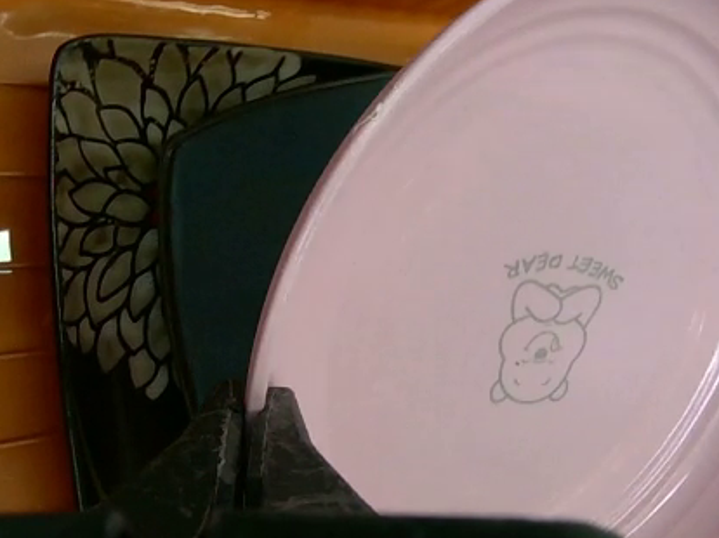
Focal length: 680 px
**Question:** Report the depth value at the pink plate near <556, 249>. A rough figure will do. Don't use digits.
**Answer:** Eighteen centimetres

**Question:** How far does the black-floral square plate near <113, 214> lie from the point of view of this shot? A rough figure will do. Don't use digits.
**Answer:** Twenty-two centimetres

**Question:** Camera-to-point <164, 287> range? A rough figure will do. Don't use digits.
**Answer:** Twenty-three centimetres

